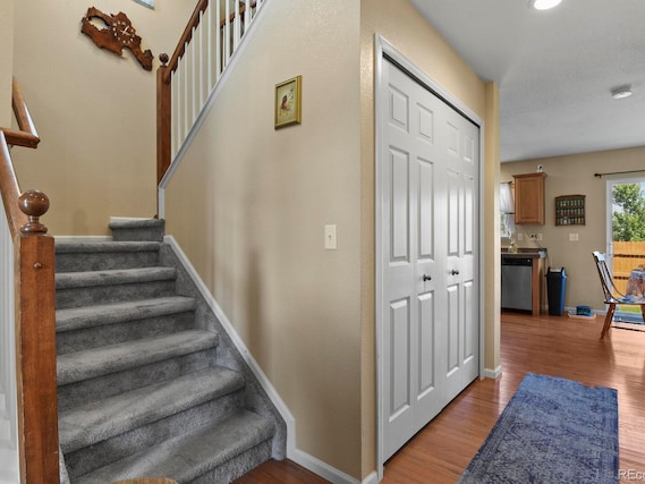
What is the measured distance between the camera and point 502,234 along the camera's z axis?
22.1ft

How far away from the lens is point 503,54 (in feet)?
8.77

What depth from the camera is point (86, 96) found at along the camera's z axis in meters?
3.19

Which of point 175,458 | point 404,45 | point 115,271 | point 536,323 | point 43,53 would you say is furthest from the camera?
point 536,323

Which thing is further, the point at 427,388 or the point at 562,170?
the point at 562,170

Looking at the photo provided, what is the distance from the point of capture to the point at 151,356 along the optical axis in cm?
197

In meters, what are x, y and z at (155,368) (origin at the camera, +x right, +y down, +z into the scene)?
(-0.89, 0.68, 2.03)

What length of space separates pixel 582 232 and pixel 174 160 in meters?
6.13

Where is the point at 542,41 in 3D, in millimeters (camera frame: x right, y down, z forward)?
(1468, -1339, 2493)

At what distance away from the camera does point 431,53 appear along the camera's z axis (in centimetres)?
231

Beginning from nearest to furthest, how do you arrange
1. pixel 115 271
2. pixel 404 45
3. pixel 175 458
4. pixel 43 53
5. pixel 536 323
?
pixel 175 458 < pixel 404 45 < pixel 115 271 < pixel 43 53 < pixel 536 323

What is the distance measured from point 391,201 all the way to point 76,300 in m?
1.87

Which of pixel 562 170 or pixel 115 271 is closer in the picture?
pixel 115 271

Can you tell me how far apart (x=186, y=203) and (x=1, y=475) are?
1782 millimetres

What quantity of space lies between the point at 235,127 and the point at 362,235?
3.78ft

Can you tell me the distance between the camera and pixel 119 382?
189 cm

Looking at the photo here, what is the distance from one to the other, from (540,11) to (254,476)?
116 inches

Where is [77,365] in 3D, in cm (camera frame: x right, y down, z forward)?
(-112, 57, 175)

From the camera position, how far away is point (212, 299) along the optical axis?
242 cm

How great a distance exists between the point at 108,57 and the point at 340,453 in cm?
358

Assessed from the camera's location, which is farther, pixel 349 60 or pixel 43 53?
pixel 43 53

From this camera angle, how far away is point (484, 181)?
3.14 m

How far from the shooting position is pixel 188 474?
159 centimetres
